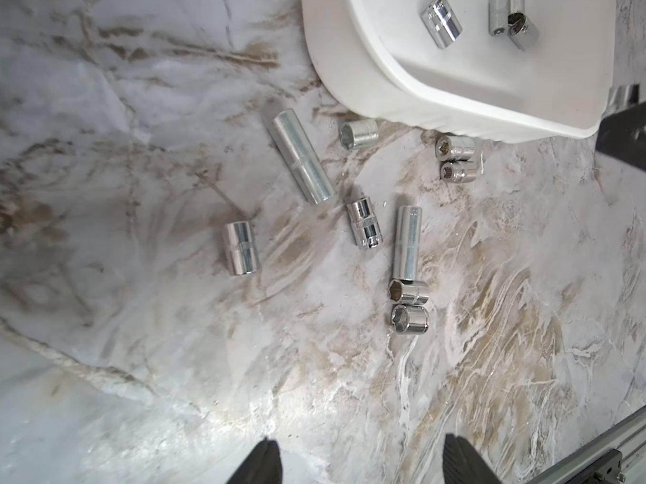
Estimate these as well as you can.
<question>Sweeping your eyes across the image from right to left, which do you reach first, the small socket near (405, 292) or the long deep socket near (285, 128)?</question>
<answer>the small socket</answer>
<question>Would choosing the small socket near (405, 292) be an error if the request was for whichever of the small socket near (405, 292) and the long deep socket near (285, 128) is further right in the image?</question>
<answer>no</answer>
